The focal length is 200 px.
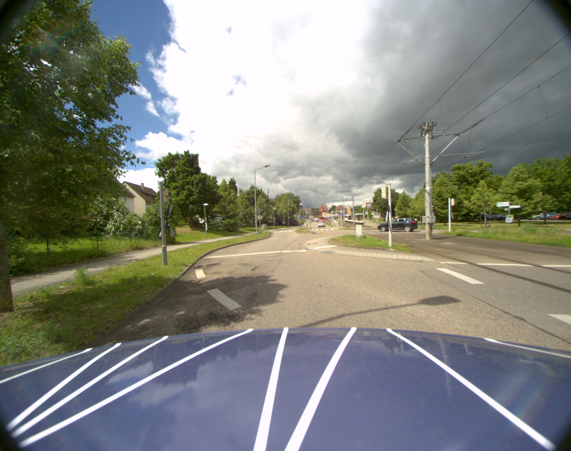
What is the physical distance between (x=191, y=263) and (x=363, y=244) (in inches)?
366

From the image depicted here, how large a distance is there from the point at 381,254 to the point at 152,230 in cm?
1580

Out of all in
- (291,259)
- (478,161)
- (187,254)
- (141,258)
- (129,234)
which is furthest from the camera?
(478,161)

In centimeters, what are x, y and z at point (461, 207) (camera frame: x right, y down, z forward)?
(3075, -362, 3528)

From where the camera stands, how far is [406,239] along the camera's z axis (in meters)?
14.7

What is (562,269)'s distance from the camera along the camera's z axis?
5.52m

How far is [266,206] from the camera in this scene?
4908 cm

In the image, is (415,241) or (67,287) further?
(415,241)

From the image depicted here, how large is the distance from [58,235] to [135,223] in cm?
775

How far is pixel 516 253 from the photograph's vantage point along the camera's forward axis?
7.99 m

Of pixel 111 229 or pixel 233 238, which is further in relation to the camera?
pixel 233 238

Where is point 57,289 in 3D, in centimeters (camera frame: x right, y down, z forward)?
(-595, 160, 521)

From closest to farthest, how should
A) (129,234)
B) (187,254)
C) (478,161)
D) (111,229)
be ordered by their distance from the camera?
(187,254) < (111,229) < (129,234) < (478,161)

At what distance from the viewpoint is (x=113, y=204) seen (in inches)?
167

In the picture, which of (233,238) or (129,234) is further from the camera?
(233,238)

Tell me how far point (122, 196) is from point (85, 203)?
3.65ft

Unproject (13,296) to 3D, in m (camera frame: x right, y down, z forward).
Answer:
(-6.41, 1.61, 4.70)

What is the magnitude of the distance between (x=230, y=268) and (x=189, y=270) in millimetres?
1663

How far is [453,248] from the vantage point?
400 inches

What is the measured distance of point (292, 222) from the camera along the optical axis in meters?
68.3

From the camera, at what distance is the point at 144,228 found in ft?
56.7

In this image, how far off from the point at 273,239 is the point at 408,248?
15.8m

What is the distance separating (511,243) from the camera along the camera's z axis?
1093 centimetres
